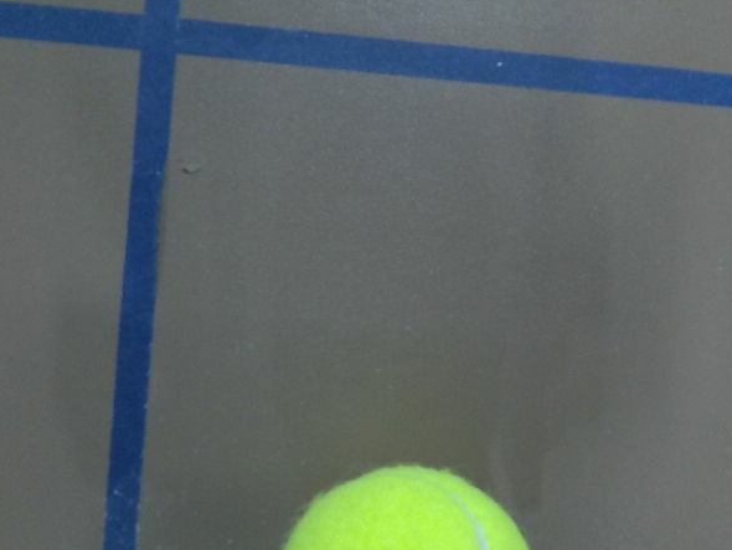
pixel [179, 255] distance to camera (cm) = 17.0
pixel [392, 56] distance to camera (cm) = 17.1
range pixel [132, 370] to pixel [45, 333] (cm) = 2.8
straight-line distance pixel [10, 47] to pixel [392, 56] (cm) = 11.1
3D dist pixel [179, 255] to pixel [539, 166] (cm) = 11.2
